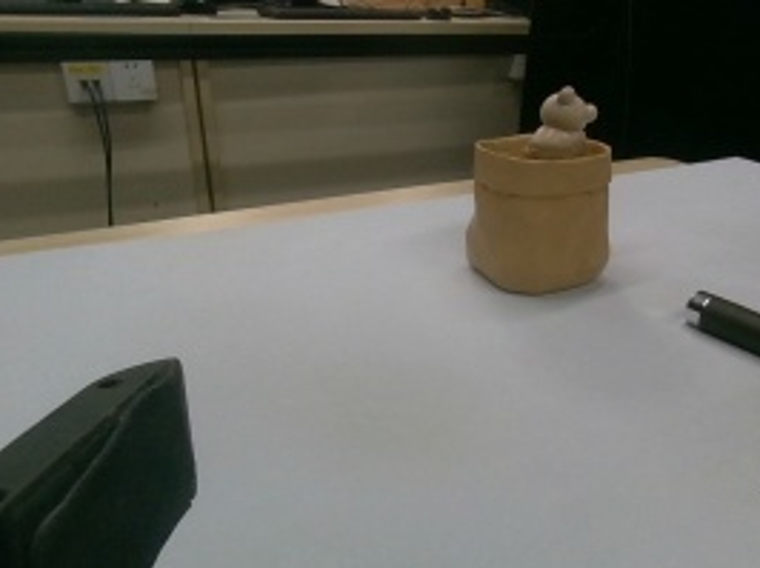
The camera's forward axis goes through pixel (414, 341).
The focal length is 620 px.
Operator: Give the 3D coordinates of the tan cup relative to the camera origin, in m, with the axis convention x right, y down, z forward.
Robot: (0.065, -0.059, 0.333)
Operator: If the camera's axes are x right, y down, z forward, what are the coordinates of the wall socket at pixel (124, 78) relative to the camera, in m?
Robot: (-0.608, -0.551, 1.283)
